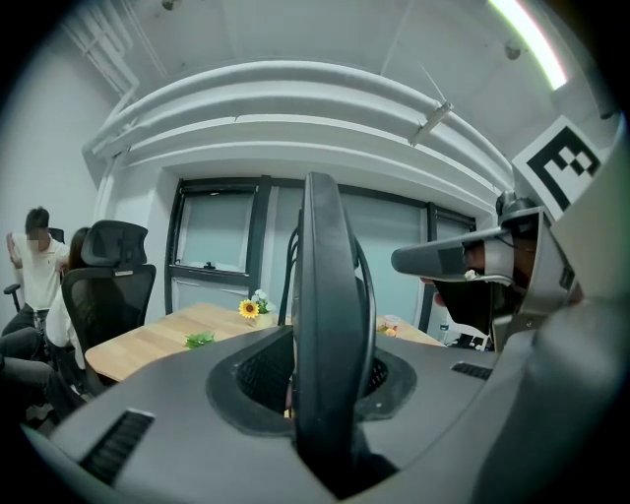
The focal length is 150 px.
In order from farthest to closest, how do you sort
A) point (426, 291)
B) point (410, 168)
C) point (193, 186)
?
point (426, 291)
point (193, 186)
point (410, 168)

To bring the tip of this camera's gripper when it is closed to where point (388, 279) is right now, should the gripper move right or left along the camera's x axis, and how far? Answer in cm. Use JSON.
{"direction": "right", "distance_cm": 70.6}

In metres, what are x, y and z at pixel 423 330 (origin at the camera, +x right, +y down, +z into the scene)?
(1.151, 0.810, 1.219)

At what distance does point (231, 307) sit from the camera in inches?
45.93

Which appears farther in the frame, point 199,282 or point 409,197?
point 409,197

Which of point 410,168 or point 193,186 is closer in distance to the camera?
point 410,168

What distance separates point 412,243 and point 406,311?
699 mm

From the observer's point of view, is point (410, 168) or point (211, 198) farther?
point (211, 198)

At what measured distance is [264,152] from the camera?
35.72 inches

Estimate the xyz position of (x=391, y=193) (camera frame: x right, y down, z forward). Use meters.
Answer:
(0.757, -0.572, 1.276)

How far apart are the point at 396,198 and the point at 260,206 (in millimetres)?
1267

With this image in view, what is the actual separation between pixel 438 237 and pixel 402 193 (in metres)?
0.680

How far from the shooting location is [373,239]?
1300 millimetres

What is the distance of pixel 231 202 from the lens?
1198 mm

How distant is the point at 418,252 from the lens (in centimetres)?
10.9

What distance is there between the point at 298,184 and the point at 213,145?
795 mm

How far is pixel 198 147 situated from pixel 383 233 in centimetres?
181.3

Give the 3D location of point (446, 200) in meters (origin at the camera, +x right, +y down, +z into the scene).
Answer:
(1.348, -0.528, 1.147)

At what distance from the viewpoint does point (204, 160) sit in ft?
2.847

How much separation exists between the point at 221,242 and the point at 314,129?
1.177 meters

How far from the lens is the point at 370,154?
0.975m

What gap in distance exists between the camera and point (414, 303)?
4.327 feet

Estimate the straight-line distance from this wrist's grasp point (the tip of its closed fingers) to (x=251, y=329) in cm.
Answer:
68.7

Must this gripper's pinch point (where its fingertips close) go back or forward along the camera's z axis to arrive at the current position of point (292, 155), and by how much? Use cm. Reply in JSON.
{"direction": "forward", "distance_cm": 81.3}

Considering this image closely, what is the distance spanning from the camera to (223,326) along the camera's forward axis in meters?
0.616

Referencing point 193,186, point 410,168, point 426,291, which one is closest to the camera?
point 410,168

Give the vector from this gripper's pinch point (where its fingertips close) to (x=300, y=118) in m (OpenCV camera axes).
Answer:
(-0.088, -0.937, 0.666)
